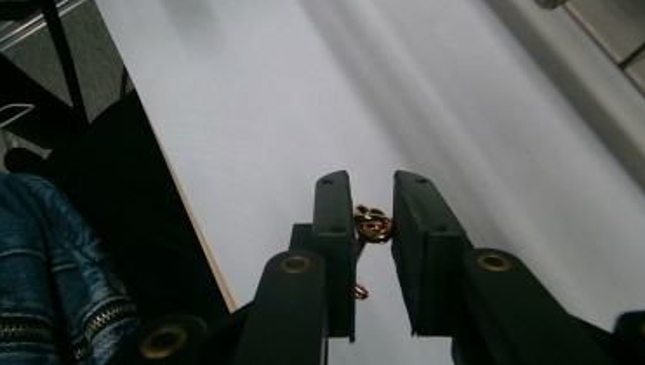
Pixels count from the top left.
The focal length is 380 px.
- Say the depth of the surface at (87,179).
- 29.5 cm
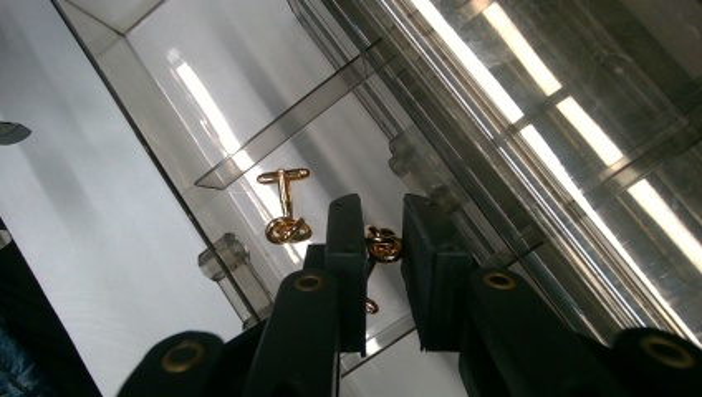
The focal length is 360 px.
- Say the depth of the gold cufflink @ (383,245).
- 9.3 cm
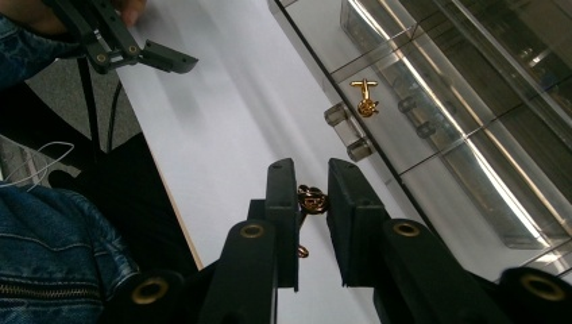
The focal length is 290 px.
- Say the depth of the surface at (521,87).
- 14.1 cm
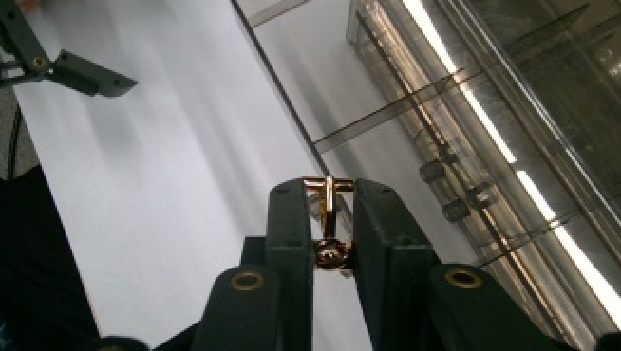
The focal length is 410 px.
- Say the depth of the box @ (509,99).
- 15.3 cm
